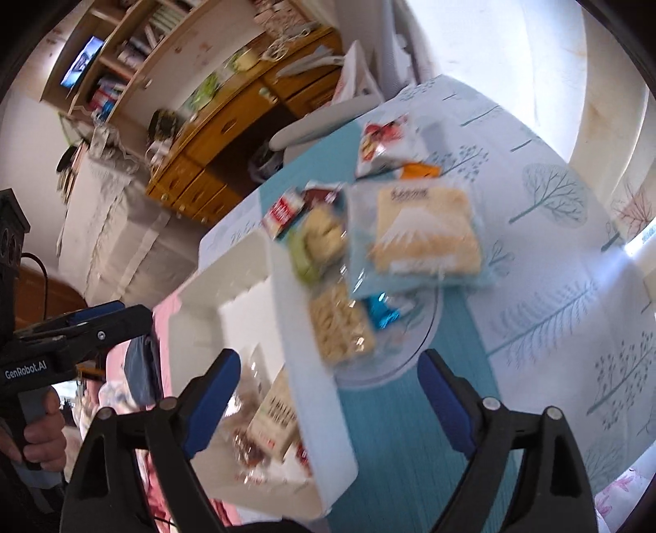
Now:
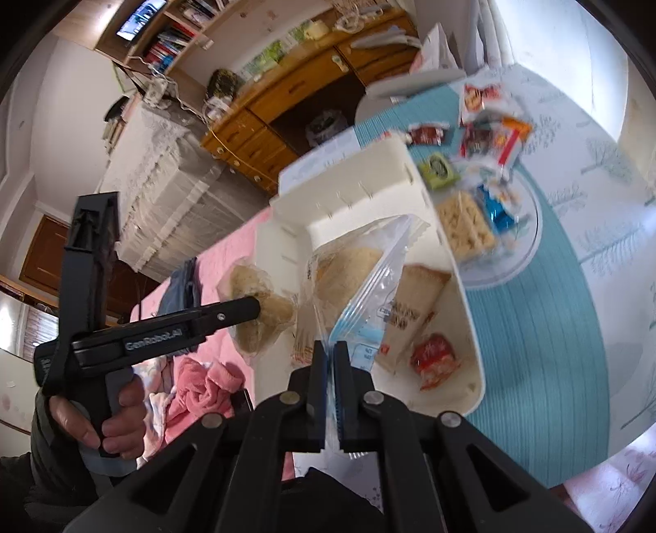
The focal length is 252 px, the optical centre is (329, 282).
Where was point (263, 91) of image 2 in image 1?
[197, 133]
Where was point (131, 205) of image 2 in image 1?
[91, 255]
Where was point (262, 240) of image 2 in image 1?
[174, 332]
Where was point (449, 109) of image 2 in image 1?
[349, 156]
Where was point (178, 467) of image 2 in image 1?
on the gripper
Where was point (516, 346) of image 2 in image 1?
[398, 447]
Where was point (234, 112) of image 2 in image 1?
[172, 158]
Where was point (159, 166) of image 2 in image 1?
[110, 217]
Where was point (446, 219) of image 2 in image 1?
[320, 319]
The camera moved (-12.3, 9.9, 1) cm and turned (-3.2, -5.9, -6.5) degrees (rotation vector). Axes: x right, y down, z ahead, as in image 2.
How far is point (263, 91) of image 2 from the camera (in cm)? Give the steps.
In image 1: (197, 133)
Lens distortion: too large to triangulate
Depth by eye: about 85.2 cm
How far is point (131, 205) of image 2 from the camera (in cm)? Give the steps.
In image 1: (91, 255)
Lens distortion: too large to triangulate
Depth by eye: about 132.0 cm
